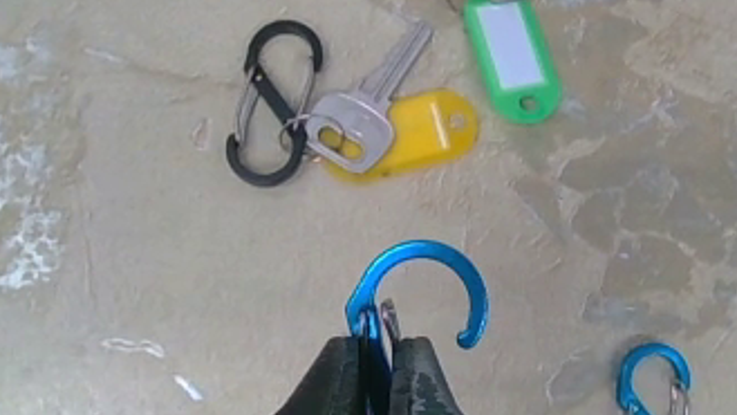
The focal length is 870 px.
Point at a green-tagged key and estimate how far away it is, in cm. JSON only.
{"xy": [516, 63], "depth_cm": 26.6}
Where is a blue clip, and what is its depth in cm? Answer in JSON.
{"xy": [635, 411], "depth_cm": 26.0}
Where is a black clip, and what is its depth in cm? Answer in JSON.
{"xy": [256, 81], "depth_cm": 25.6}
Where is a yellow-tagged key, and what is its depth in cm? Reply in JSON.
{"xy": [435, 124], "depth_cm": 26.5}
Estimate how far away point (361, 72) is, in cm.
26.6
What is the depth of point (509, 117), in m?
0.261
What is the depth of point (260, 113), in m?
0.260
